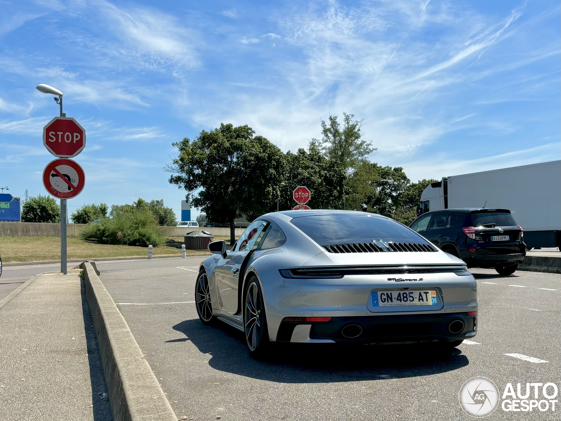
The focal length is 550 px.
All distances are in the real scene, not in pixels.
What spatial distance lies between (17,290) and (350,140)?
56813mm

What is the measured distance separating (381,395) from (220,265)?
2.95 meters

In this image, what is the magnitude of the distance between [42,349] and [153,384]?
106 inches

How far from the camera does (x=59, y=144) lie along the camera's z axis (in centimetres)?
1288

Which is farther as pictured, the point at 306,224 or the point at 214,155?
the point at 214,155

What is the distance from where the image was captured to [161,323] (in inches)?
272

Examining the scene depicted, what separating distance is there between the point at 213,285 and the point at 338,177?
57.1 m

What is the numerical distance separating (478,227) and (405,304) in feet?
30.6

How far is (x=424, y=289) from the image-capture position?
425 centimetres

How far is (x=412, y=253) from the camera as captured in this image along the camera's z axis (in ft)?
15.0

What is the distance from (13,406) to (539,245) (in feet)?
70.4

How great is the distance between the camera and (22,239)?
3784cm

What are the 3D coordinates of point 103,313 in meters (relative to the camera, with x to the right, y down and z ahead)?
(-1.82, 1.06, 5.61)

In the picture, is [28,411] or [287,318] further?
[287,318]

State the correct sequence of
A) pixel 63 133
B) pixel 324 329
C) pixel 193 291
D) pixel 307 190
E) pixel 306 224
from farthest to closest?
pixel 307 190 > pixel 63 133 > pixel 193 291 > pixel 306 224 > pixel 324 329

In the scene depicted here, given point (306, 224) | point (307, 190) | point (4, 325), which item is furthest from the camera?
point (307, 190)

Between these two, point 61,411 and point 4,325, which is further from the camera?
point 4,325

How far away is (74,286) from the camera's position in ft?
36.1

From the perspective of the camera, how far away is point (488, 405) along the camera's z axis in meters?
3.38

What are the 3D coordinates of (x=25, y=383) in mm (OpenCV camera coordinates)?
(-1935, 1311, 4145)

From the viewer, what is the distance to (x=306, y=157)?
6475 centimetres

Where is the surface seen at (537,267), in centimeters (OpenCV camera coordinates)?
(725, 160, 1543)

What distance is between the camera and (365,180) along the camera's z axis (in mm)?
67188
